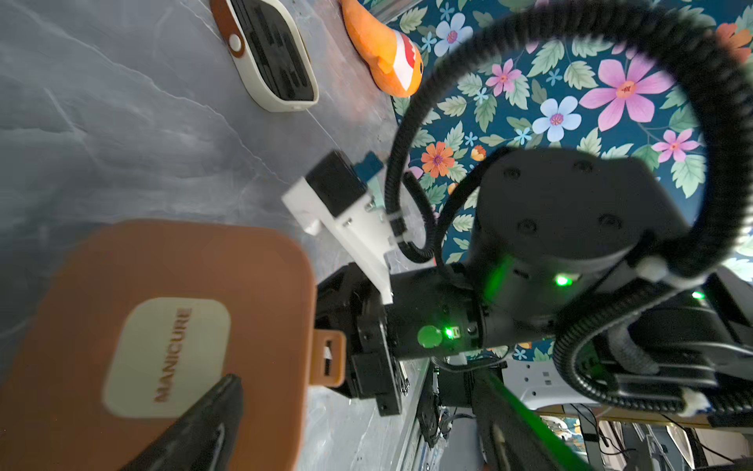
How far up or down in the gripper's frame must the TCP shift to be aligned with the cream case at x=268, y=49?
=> Shift 128 millimeters up.
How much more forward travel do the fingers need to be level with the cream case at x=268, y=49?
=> I'd say 260 millimeters.
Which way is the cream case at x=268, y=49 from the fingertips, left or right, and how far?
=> Around 97 millimeters to the left.
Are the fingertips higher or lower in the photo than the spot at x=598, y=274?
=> The fingertips are lower in the photo.
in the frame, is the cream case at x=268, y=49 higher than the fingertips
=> Yes.
